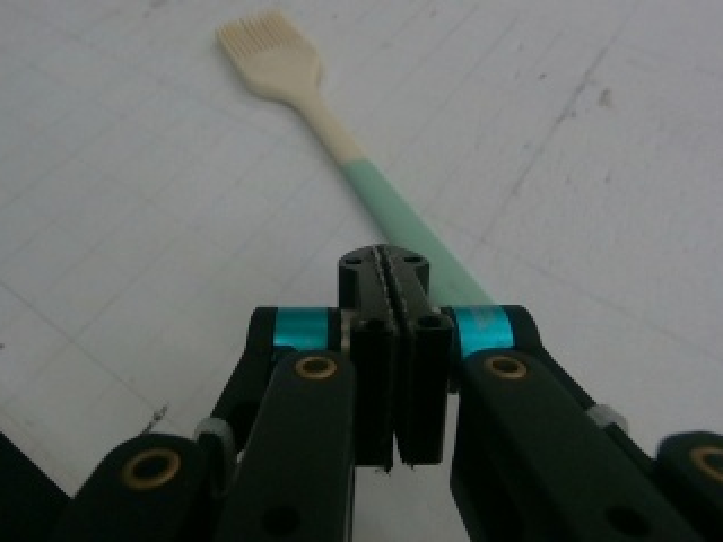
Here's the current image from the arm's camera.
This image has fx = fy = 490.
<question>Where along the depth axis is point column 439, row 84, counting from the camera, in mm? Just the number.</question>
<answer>195</answer>
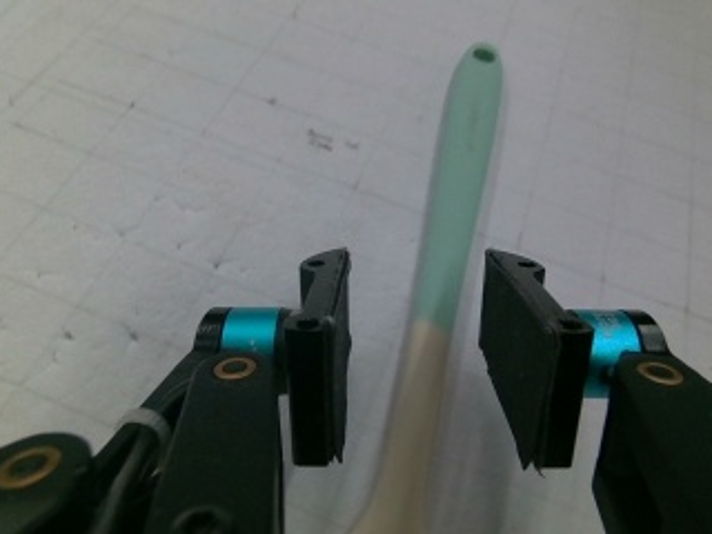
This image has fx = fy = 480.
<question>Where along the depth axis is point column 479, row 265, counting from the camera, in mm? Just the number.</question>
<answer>130</answer>
